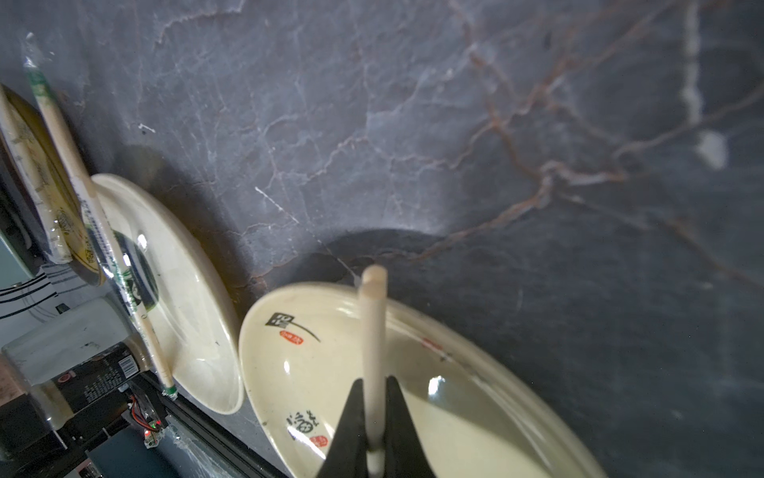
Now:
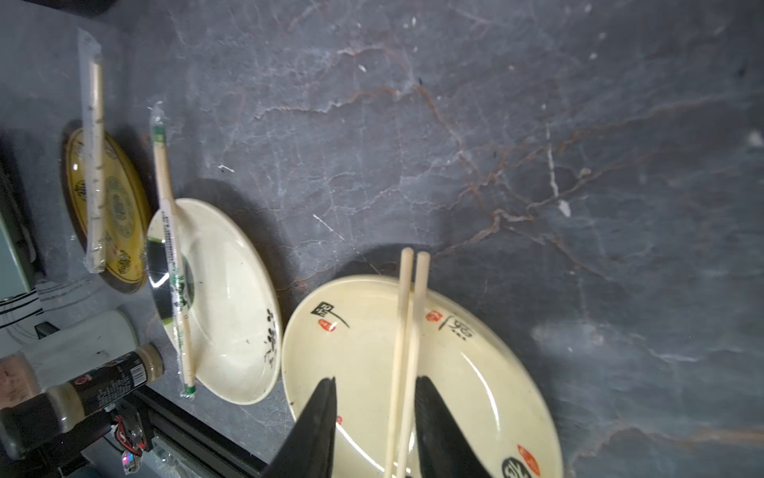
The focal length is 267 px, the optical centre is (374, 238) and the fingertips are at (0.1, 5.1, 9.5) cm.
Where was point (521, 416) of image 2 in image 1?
out of view
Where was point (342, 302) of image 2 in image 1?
[303, 313]
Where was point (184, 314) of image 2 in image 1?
[141, 313]
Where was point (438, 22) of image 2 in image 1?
out of view
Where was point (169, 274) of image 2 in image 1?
[111, 270]
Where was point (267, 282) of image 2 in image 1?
[215, 280]
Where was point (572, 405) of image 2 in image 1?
out of view
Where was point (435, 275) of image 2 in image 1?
[431, 278]
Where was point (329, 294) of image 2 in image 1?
[279, 305]
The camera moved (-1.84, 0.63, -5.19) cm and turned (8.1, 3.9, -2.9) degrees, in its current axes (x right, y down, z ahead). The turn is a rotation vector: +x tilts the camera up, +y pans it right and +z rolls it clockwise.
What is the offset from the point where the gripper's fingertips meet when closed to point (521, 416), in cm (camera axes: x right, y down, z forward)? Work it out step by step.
Match in image 1: out of view, so can't triangulate
Estimated depth ≈ 11.4 cm
Right of the camera ≈ 6.3 cm
Down from the camera ≈ 7.1 cm
From the fingertips = (right, down, depth) − fingertips = (6.3, 7.1, 11.4) − (0.1, 5.1, 9.5) = (6.2, 2.0, 1.9) cm
Between the fingers? no
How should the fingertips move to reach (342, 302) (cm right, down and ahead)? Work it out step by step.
Match in image 1: (303, 313)
Lens distortion: small
Corrected for the turn = (303, 313) rotated by (-8.1, -3.9, 2.9) degrees = (274, 353)
Parallax in x = 274 − 342 = -68 px
Pixels from centre = 274 − 374 = -100 px
Depth = (focal length × move right − pixels from centre × move ahead) ÷ parallax = (267 × (-1.84) − (-100) × (-5.19)) ÷ (-68) = (-491.28 − 519) ÷ (-68) = -1010.28 ÷ (-68) = 14.9 cm
Right of the camera ≈ -1.8 cm
Down from the camera ≈ 3.3 cm
From the fingertips = (right, down, depth) − fingertips = (-1.8, 3.3, 14.9) − (0.1, 5.1, 9.5) = (-1.9, -1.8, 5.4) cm
Between the fingers? no
